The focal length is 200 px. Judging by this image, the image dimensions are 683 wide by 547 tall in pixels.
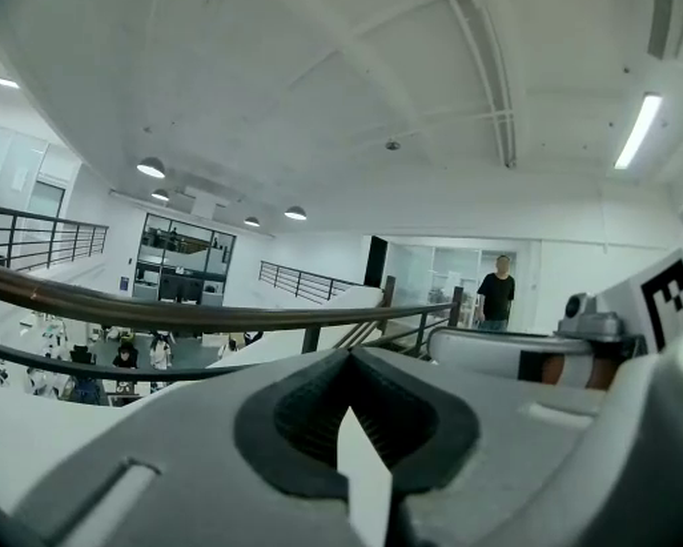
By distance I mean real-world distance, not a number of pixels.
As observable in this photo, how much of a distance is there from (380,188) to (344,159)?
40.95 inches

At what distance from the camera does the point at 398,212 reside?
3.895m

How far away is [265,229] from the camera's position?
740.0 centimetres

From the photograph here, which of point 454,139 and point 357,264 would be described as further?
point 357,264

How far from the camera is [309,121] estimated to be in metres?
2.843

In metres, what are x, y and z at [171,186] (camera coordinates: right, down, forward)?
(-5.061, -2.404, 4.567)

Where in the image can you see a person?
[497, 290]

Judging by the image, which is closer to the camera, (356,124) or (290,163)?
(356,124)

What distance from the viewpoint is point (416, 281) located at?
5.575 meters

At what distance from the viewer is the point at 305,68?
5.919 ft

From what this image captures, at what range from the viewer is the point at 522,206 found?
2395 mm

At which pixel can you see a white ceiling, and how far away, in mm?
[325,76], 1918 mm

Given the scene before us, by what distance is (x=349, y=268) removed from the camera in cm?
536.6

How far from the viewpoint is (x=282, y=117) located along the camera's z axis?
9.086ft

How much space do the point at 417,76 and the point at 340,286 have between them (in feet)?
15.512

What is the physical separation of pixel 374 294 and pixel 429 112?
3205 mm

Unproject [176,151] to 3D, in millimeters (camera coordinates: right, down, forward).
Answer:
(-4138, -2897, 3608)

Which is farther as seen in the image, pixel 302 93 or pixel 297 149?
pixel 297 149

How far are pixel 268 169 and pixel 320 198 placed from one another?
5.480 feet
